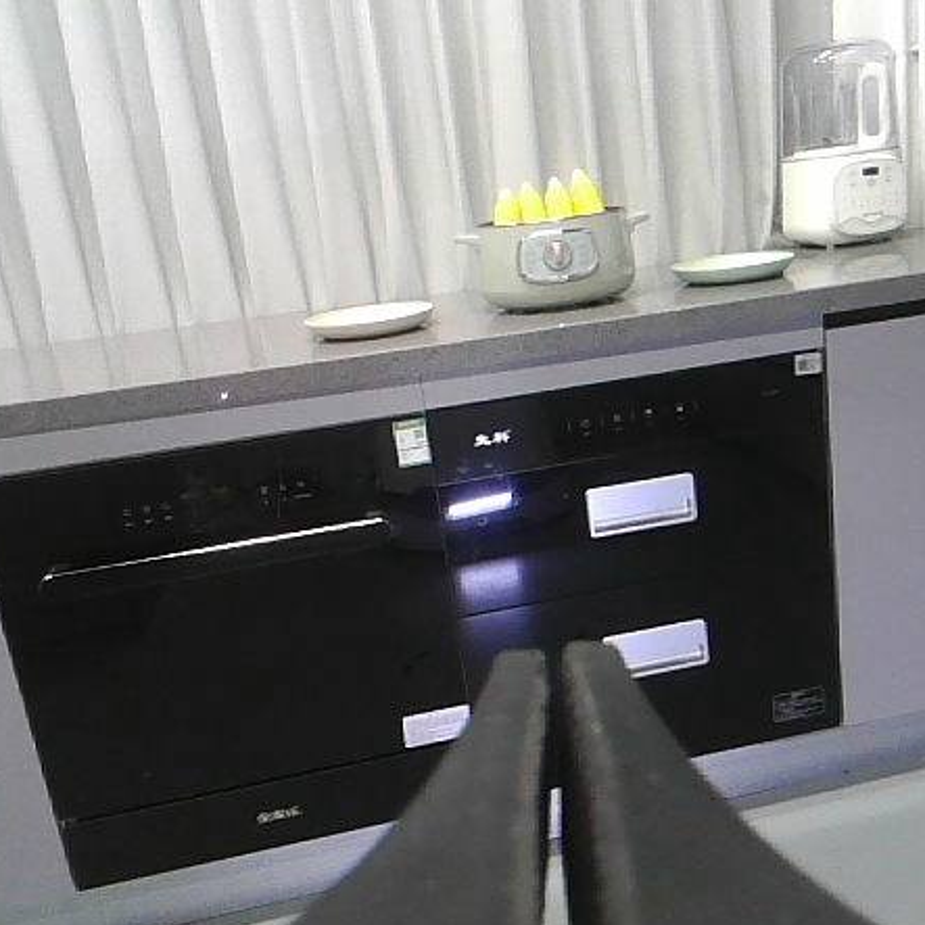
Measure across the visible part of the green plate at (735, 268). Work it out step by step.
Actual size ≈ 17.5 cm
Opposite edges: (676, 274), (788, 264)
Apparent size = √((788 − 676)² + (274 − 264)²) = 112 px
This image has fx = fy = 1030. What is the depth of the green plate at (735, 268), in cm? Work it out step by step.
Distance = focal length × actual size / apparent size = 1030 × 17.5 / 112 = 160.9 cm
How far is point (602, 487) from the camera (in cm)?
150.9
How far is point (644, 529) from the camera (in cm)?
153.9
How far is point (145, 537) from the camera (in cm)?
139.6
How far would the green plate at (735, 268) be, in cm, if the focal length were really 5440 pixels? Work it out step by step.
Distance = focal length × actual size / apparent size = 5440 × 17.5 / 112 = 850.0 cm
